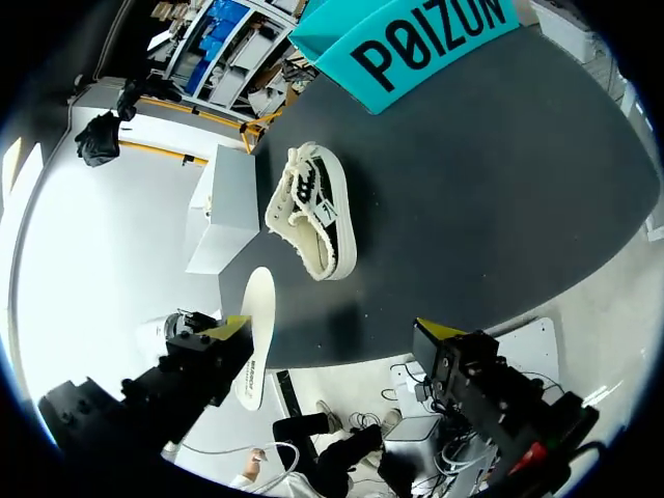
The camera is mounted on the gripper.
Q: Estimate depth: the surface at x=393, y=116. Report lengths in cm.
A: Close to 30.9 cm.
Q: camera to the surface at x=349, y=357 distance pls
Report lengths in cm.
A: The depth is 32.7 cm.
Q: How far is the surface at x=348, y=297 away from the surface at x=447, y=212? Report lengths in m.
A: Somewhere around 0.197 m.
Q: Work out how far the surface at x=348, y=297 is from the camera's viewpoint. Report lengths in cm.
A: 34.0 cm from the camera.
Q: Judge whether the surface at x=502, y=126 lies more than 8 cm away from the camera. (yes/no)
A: yes
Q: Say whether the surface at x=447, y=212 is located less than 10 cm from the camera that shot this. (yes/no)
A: no
